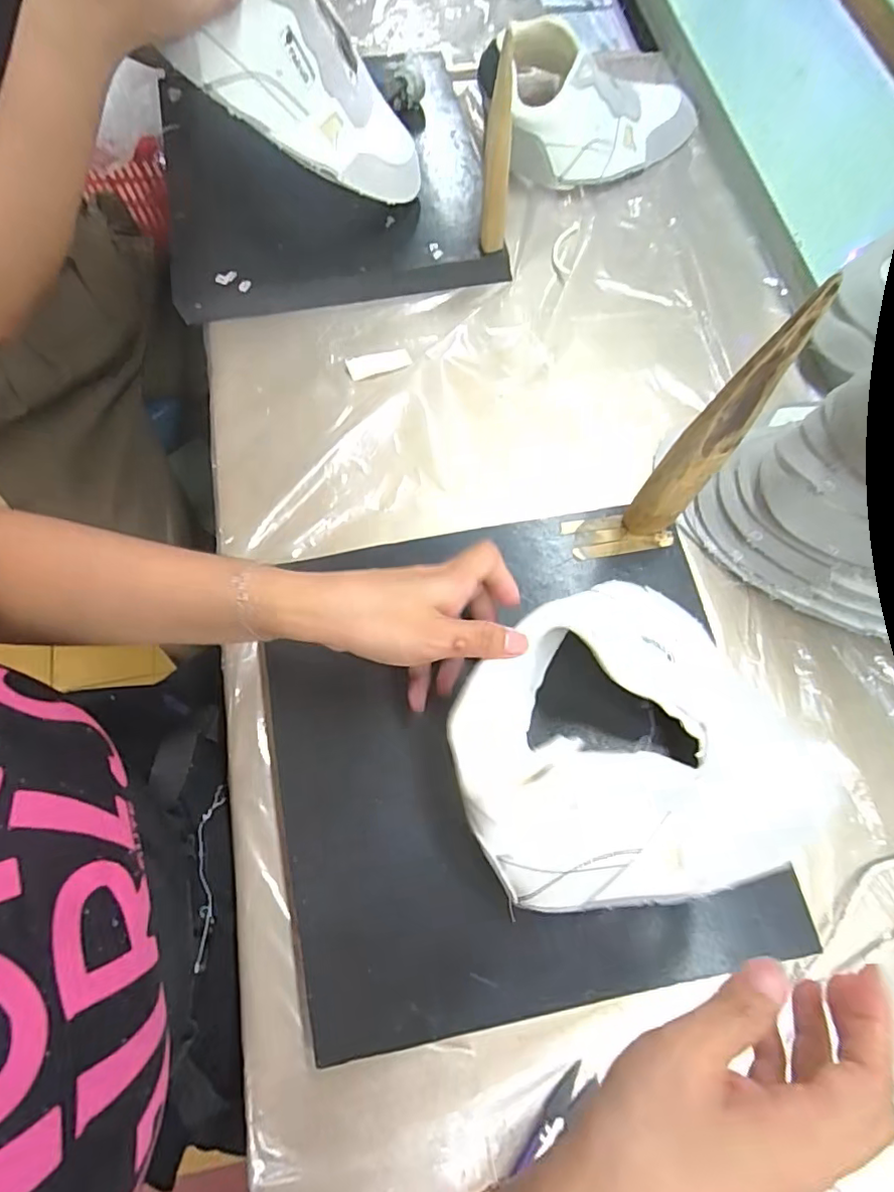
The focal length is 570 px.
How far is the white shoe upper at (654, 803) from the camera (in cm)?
33.2
